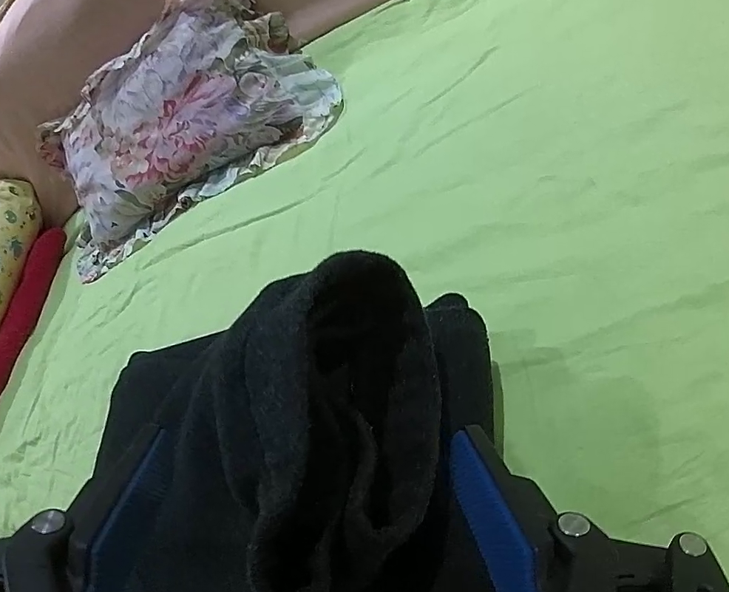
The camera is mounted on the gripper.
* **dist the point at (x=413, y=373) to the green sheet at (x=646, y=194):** 17 cm
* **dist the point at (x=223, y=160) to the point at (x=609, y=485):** 50 cm
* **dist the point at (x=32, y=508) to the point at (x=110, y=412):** 25 cm
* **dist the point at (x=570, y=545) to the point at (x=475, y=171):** 26 cm
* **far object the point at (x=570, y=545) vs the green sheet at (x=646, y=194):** the green sheet at (x=646, y=194)
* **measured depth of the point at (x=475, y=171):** 30 cm
